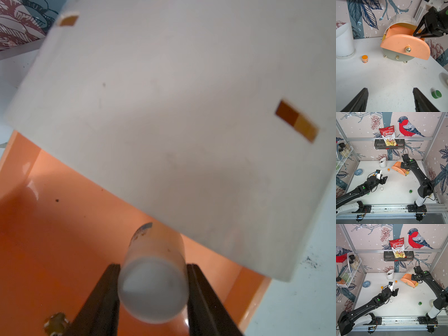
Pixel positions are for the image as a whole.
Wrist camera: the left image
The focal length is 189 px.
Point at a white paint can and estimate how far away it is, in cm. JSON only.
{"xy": [152, 290], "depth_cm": 8.0}
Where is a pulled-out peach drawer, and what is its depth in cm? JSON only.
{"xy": [21, 262], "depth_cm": 14.9}
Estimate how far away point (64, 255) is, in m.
0.153
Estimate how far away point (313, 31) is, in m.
0.074
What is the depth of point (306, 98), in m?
0.074
